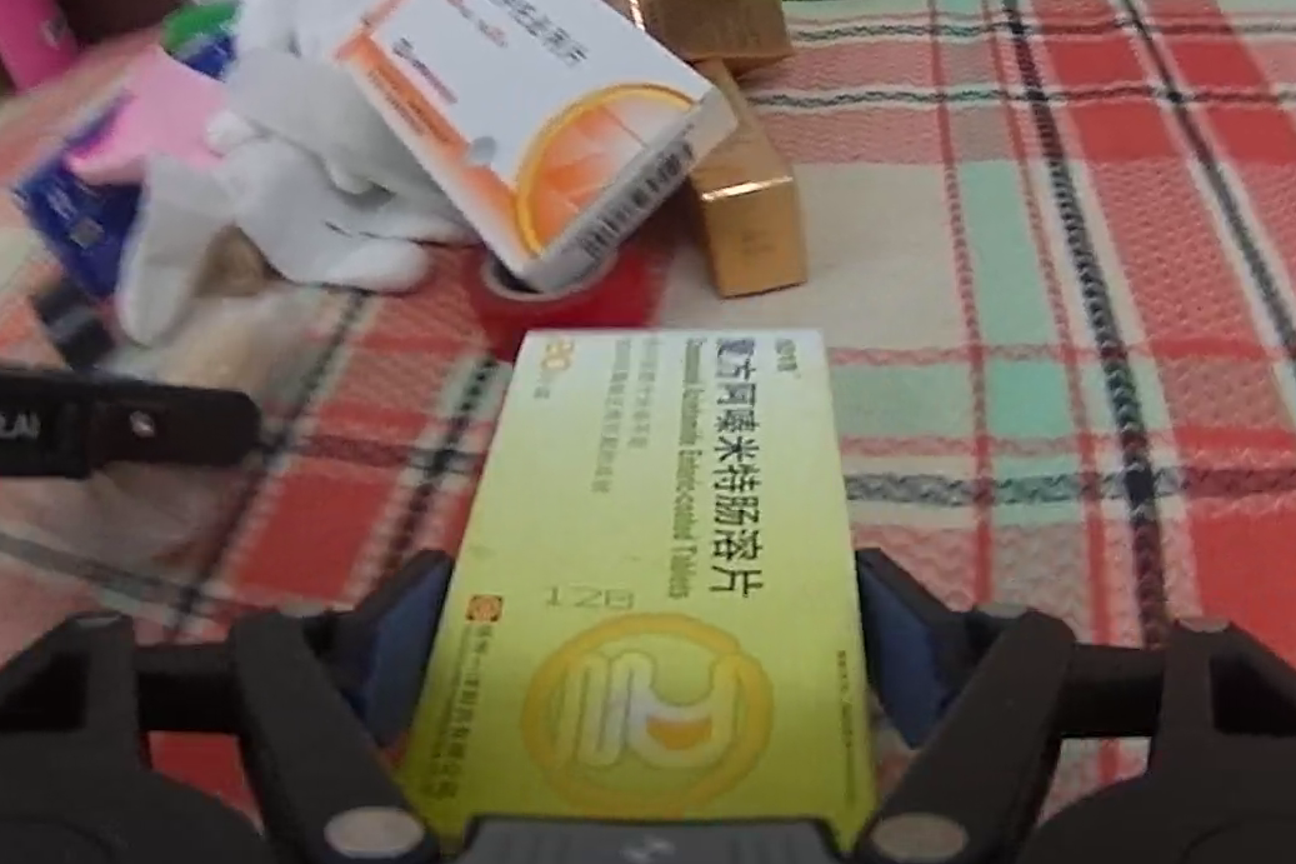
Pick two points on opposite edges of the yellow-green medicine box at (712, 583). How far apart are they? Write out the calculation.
Physical span ≈ 5.8 cm
Edges: (452, 581), (858, 585)
Span in pixels = sqrt((858 - 452)^2 + (585 - 581)^2) = 406 px
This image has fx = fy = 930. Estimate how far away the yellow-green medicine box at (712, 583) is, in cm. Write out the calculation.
Depth = focal length * physical span / span in pixels = 930 * 5.8 / 406 = 13.3 cm
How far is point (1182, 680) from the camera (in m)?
0.073
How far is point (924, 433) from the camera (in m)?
0.194
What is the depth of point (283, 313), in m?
0.272
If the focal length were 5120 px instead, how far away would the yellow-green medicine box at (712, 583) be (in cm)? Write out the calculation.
Depth = focal length * physical span / span in pixels = 5120 * 5.8 / 406 = 73.1 cm
